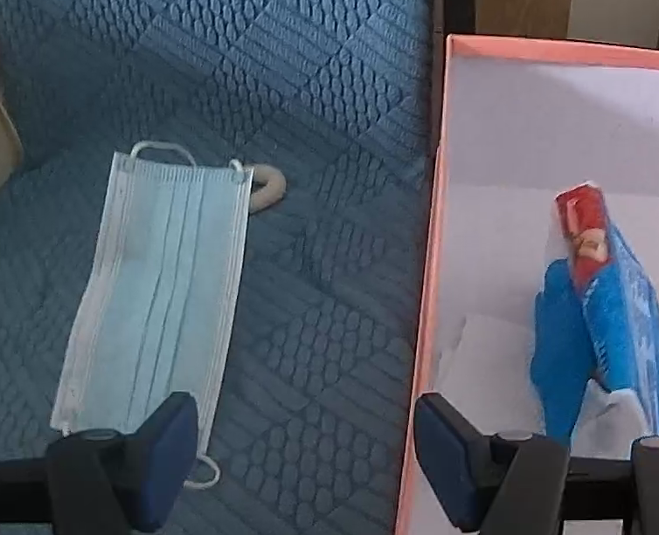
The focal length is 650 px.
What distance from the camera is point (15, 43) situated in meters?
0.474

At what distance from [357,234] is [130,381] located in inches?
7.19

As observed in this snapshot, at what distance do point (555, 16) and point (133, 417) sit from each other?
819mm

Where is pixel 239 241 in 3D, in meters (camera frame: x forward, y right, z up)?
(0.386, -0.054, 0.016)

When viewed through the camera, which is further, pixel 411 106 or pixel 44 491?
pixel 411 106

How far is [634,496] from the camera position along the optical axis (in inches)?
3.03

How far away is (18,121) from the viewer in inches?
20.48

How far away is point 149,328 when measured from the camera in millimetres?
368

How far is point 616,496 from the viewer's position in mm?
86

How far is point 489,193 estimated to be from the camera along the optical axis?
0.463 meters

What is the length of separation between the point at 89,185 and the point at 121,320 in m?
0.195

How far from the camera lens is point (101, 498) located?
75 millimetres

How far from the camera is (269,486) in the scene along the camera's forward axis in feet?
1.031

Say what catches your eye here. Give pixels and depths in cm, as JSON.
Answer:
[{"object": "blue seat", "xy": [295, 325], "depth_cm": 39.2}]

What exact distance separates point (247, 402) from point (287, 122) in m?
0.237

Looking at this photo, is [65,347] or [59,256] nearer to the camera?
[65,347]

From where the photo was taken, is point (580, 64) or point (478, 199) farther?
point (478, 199)

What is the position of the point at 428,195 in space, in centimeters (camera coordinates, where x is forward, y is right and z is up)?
(46.8, 7.2, 5.3)
